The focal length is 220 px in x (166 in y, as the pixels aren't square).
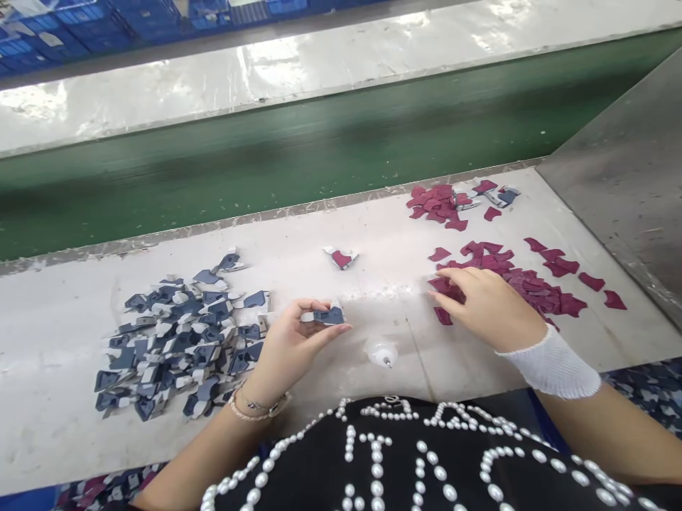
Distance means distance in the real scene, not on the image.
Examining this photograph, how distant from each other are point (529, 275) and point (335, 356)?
32.9cm

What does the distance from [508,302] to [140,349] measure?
0.479 meters

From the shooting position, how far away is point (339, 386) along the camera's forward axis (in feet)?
1.015

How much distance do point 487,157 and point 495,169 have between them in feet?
0.146

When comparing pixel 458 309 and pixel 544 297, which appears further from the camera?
pixel 544 297

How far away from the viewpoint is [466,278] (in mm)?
263

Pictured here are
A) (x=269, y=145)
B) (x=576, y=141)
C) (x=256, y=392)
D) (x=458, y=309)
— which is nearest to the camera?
(x=256, y=392)

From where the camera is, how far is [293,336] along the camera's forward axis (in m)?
0.255

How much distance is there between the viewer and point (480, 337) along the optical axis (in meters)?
0.236

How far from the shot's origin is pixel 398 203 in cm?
39.6

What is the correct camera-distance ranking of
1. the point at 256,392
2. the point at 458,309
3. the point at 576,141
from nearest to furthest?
the point at 256,392, the point at 458,309, the point at 576,141

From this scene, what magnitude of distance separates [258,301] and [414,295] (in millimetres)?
238

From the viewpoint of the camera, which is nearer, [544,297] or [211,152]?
[544,297]

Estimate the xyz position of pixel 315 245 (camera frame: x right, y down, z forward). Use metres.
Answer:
(-0.044, -0.024, 0.380)

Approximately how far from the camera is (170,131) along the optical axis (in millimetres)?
549

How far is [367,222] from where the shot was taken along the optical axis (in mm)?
388

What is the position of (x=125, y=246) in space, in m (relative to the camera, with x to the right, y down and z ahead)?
(-0.408, -0.025, 0.428)

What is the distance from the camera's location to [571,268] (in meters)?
0.334

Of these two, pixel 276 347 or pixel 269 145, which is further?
pixel 269 145

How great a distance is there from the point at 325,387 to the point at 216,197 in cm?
48.4

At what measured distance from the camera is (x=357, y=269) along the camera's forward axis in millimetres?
362

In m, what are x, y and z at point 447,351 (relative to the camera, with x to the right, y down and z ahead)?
(0.148, 0.175, 0.311)

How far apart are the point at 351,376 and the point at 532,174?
0.542 meters
